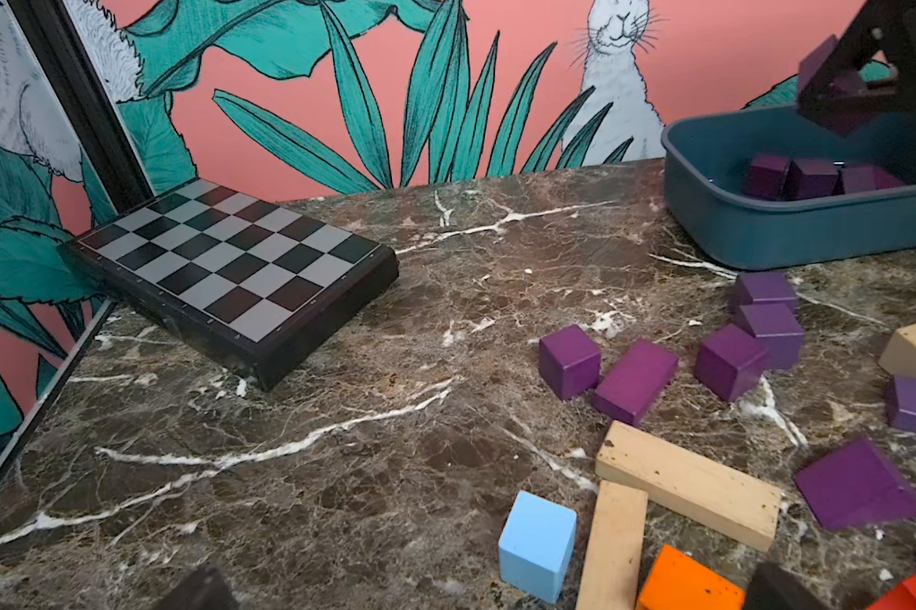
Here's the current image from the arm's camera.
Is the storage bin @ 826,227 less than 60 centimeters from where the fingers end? Yes
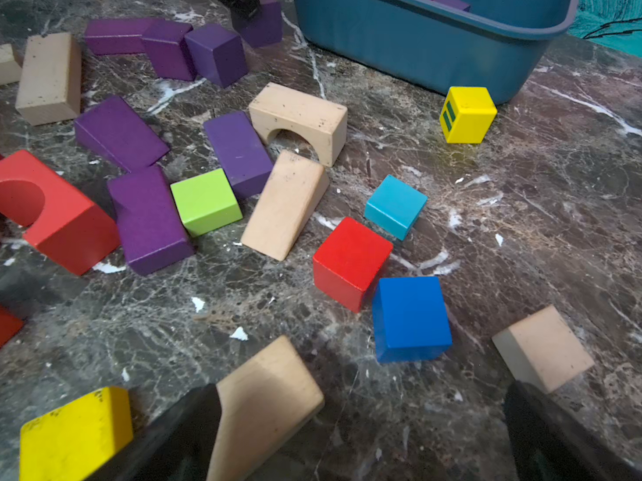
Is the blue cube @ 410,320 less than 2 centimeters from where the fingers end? No
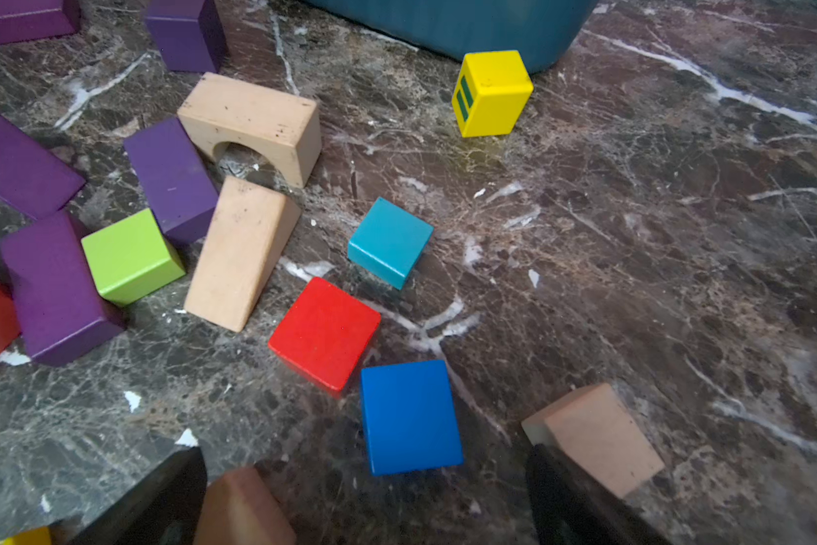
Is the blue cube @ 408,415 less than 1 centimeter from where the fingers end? No
